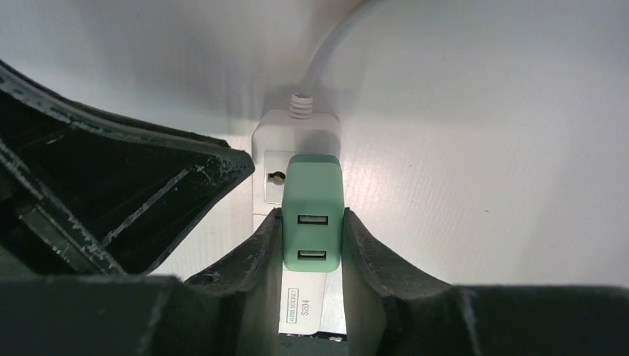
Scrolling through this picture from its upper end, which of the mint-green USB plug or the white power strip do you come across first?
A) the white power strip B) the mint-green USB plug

A

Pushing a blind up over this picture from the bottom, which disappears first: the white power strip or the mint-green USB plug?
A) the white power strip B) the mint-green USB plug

B

